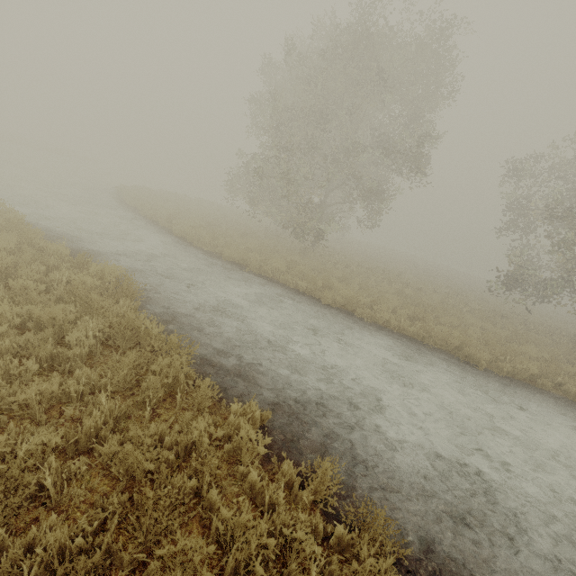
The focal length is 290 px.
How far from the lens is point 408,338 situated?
1038 cm

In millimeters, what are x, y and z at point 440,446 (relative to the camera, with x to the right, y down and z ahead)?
(2888, 3008, 5453)

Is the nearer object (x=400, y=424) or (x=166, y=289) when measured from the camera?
(x=400, y=424)

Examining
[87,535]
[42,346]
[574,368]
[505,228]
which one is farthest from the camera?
[505,228]

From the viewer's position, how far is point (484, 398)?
25.7ft

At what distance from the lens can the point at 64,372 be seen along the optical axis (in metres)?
4.37

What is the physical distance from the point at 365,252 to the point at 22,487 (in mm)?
29800

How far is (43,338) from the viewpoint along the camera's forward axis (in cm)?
450

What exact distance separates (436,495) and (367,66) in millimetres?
19677

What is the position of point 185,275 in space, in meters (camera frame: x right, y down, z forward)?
(-3.59, -0.43, 10.13)

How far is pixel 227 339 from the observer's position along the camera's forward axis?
6809 millimetres

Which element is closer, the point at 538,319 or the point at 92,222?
the point at 92,222

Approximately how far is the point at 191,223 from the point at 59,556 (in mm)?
15705

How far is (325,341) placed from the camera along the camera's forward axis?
835 centimetres

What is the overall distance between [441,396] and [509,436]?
1.50m

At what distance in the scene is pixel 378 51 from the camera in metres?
14.6

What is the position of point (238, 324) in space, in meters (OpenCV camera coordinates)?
(-1.34, 0.98, 7.75)

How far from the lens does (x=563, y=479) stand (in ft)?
18.5

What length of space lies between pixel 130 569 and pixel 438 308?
45.3ft

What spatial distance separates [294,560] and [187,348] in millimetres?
3201

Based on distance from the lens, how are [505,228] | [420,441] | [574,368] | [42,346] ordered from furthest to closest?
[505,228]
[574,368]
[420,441]
[42,346]

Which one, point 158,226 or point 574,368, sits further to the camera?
point 158,226

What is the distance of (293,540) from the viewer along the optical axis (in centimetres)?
282
